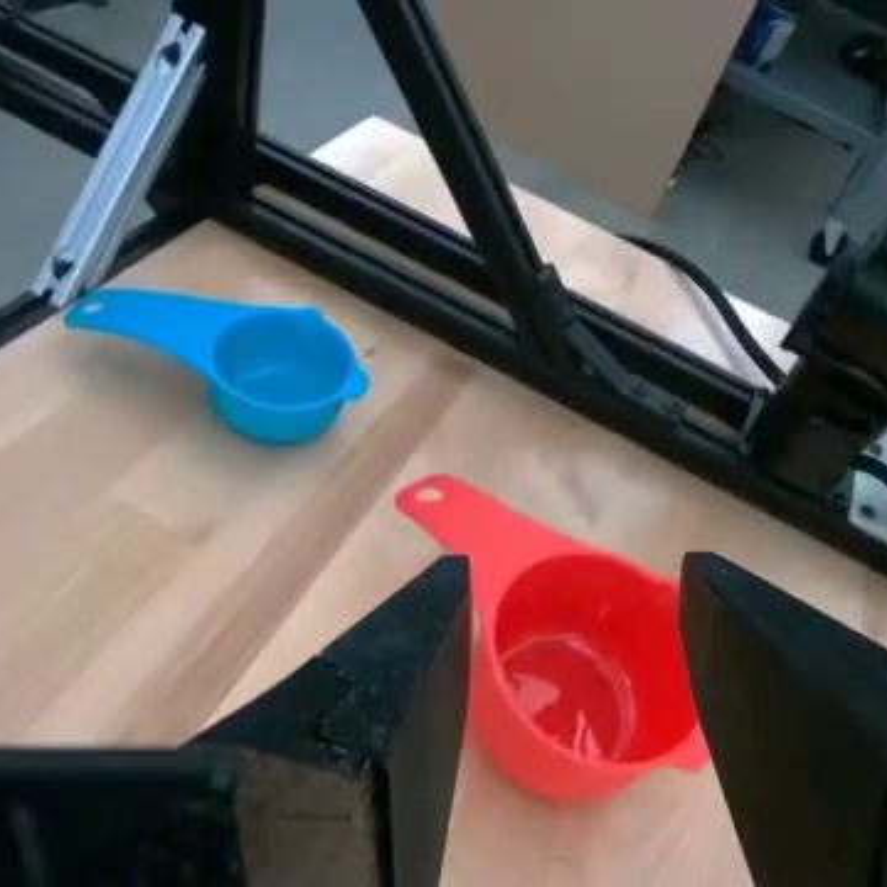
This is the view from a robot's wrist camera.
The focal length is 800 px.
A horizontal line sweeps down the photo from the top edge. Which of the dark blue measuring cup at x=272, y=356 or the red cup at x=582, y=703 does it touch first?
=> The dark blue measuring cup.
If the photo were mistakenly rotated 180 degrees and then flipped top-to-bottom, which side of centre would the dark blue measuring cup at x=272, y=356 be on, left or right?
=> Right.
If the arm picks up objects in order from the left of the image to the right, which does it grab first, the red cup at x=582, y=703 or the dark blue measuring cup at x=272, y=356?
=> The dark blue measuring cup.
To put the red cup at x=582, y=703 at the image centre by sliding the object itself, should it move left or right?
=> Left.
